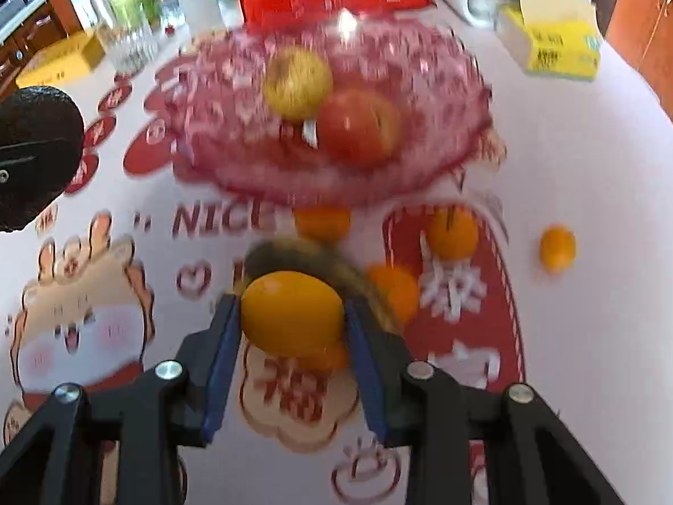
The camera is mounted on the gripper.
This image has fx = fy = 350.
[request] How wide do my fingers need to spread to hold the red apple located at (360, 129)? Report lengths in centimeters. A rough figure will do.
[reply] Something like 7 centimeters.
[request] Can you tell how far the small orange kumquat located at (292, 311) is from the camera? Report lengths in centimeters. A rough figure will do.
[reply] The depth is 11 centimeters.
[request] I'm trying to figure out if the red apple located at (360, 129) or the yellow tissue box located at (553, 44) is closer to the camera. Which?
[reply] the red apple
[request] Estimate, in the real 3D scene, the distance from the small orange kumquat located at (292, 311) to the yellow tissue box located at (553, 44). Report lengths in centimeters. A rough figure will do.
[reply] Best guess: 46 centimeters.
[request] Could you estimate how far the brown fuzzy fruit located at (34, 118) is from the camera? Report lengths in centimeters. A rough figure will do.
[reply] 11 centimeters or so.
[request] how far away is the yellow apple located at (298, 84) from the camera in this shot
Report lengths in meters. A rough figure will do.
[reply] Somewhere near 0.29 meters.
